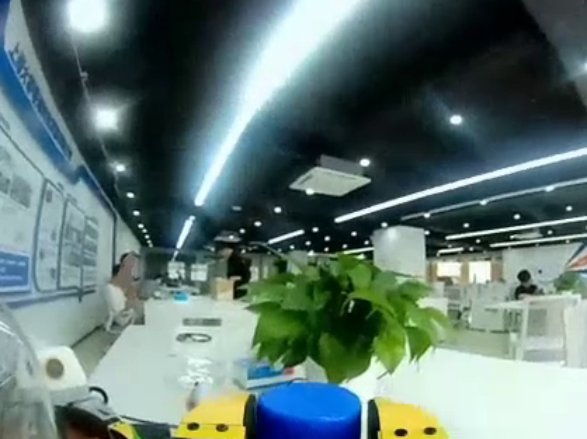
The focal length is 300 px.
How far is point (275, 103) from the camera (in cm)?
271.8
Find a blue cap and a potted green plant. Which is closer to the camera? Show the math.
Blue cap: at (308, 421), depth ≈ 8.6 cm
Potted green plant: at (339, 313), depth ≈ 46.4 cm
Compare the depths: 8.6 < 46.4
Answer: blue cap
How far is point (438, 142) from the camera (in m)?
3.100
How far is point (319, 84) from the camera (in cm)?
245.4
